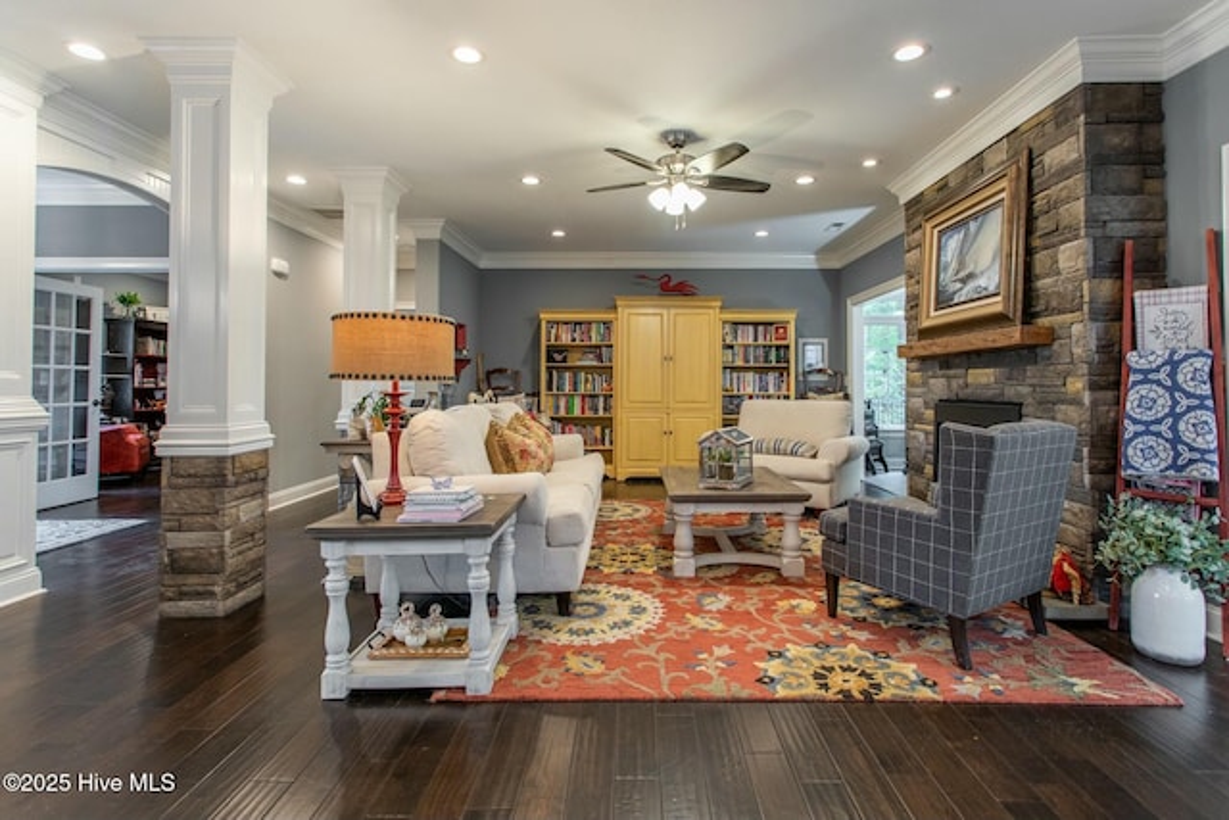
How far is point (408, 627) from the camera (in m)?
2.14
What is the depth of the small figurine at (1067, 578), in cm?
279.0
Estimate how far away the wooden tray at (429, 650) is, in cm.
209.2
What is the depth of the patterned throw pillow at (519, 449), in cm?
327.3
